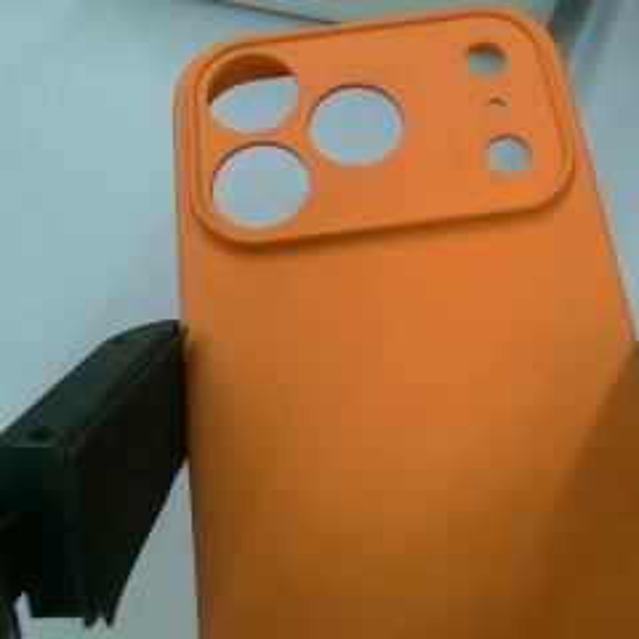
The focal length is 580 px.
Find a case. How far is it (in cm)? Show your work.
Location: (414, 331)
Opposite edges: (186, 345), (630, 321)
Span in the image = √((630 − 186)² + (345 − 321)²) = 445 px
True span ≈ 6.8 cm
Depth = focal length × true span ÷ span in the image = 580 × 6.8 ÷ 445 = 8.9 cm
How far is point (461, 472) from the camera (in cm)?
8.1
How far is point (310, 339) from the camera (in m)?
0.087
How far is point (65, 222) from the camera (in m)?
0.253
